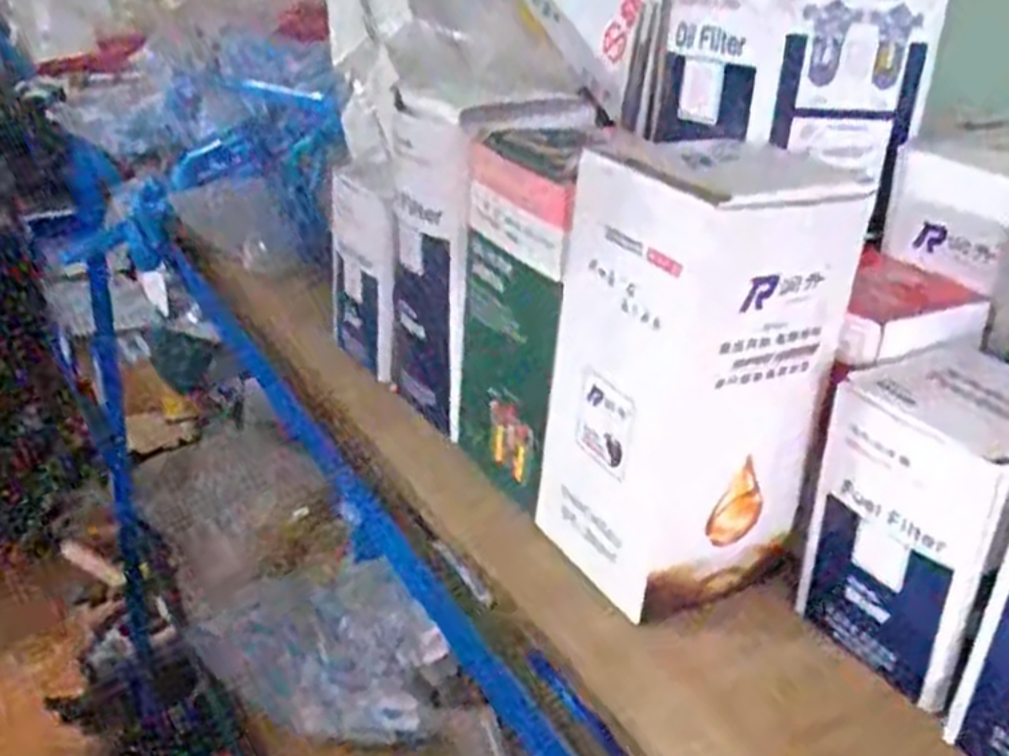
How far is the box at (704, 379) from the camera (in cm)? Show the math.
Edge pixels: (704, 143), (636, 624)
Actual size ~ 24.2 cm
Size in pixels = sqrt((704 - 636)**2 + (624 - 143)**2) = 486 px
Focal length ~ 1030 px
Distance = focal length * actual size / size in pixels = 1030 * 24.2 / 486 = 51.3 cm
